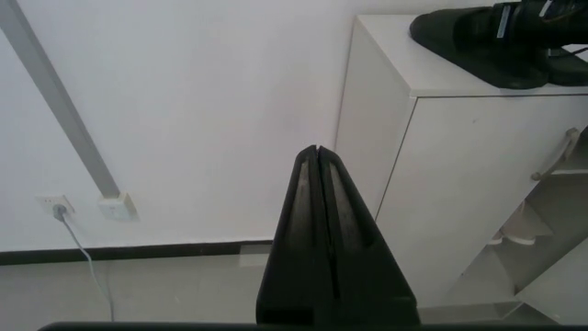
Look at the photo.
I'd like to know the distance between point (179,303) and the black slippers at (478,38).

34.8 inches

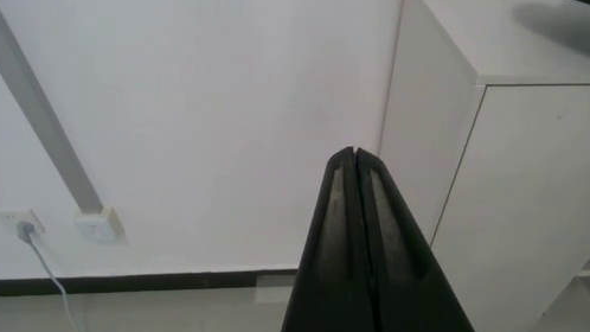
I'd like to know the distance between the cabinet at (538,208) and point (536,196).

0.9 inches

